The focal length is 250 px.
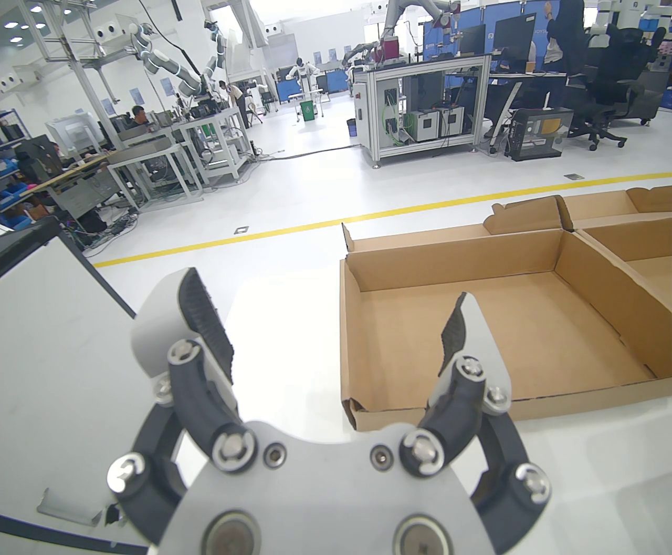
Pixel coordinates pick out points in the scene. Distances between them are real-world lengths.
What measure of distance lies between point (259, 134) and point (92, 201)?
3.281m

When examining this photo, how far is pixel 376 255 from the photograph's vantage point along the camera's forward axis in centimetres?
37.6

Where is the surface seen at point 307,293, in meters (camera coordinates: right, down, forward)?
(-0.034, 0.022, 0.429)

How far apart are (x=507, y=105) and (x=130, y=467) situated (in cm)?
360.2

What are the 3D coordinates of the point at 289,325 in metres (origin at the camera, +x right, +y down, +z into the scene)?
(-0.059, 0.067, 0.382)

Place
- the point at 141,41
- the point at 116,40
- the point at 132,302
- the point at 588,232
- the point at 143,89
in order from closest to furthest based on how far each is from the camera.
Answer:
1. the point at 588,232
2. the point at 132,302
3. the point at 141,41
4. the point at 116,40
5. the point at 143,89

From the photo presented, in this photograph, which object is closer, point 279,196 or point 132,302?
point 132,302

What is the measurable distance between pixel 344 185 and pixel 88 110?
406.2cm

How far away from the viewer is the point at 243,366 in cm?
33.8

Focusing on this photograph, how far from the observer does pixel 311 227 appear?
218.3 cm

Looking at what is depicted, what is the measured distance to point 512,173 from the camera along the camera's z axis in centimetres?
228.1

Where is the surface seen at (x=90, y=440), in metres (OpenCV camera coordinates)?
(-0.401, 0.269, 0.387)

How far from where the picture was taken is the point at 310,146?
4096 mm

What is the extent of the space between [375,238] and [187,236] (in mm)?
2477

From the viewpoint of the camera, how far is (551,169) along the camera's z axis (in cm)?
221.9

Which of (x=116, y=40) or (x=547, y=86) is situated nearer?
(x=547, y=86)

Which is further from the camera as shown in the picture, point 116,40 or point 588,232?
point 116,40

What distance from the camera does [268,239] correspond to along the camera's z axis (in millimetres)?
2145

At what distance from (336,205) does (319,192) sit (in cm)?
40.3

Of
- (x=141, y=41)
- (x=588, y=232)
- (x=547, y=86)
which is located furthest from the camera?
(x=141, y=41)

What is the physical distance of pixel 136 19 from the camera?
103.60 inches

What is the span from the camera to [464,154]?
2.802 m

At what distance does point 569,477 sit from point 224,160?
4.302 m
